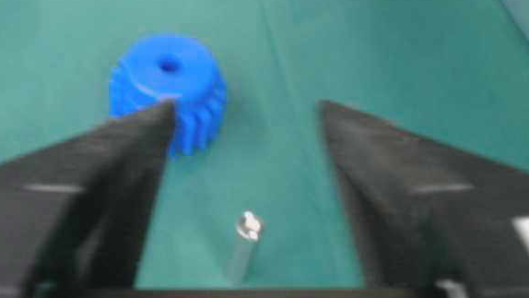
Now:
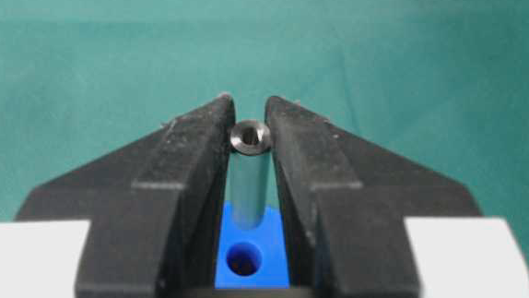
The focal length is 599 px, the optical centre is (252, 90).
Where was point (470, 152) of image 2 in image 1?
[351, 35]
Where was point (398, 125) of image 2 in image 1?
[297, 17]
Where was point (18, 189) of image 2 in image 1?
[5, 47]
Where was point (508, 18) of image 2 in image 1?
out of view
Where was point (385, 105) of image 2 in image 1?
[288, 4]
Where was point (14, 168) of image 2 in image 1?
[1, 35]
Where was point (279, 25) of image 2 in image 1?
out of view
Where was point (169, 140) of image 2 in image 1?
on the gripper
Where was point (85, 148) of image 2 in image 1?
[56, 24]
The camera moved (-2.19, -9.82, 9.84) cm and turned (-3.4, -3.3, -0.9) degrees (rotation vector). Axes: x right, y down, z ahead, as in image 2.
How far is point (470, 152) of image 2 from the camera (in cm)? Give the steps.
Same point in image 1: (351, 35)
Lens distortion: small
Corrected for the turn = (351, 35) rotated by (3.4, 3.3, 0.9) degrees = (389, 0)
Shift in y = 0 − 152 = -152 px
Pixels from centre = 0 − 90 = -90 px
Depth = (focal length × move down − pixels from centre × move ahead) ÷ shift = (599 × (-9.82) − (-90) × 9.84) ÷ (-152) = (-5882.18 − (-885.6)) ÷ (-152) = -4996.58 ÷ (-152) = 32.9 cm
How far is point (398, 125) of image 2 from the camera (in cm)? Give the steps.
Same point in image 1: (297, 17)
Lens distortion: small
Corrected for the turn = (297, 17) rotated by (3.4, 3.3, 0.9) degrees = (334, -19)
Shift in y = -19 − 125 = -144 px
Pixels from centre = -19 − 90 = -109 px
Depth = (focal length × move down − pixels from centre × move ahead) ÷ shift = (599 × (-9.82) − (-109) × 9.84) ÷ (-144) = (-5882.18 − (-1072.56)) ÷ (-144) = -4809.62 ÷ (-144) = 33.4 cm
